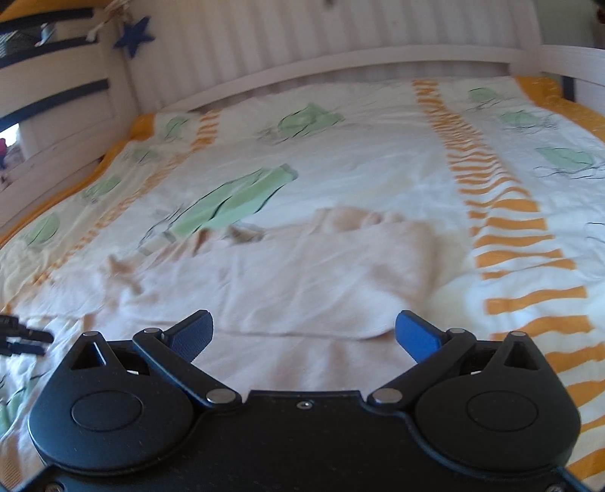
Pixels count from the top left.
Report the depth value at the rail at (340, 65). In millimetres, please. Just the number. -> 940
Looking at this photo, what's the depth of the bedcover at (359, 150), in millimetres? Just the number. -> 533
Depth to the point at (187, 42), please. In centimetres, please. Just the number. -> 98.5
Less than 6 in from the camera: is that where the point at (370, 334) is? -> no
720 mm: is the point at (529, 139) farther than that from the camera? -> no
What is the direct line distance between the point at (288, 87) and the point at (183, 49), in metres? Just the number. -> 0.578
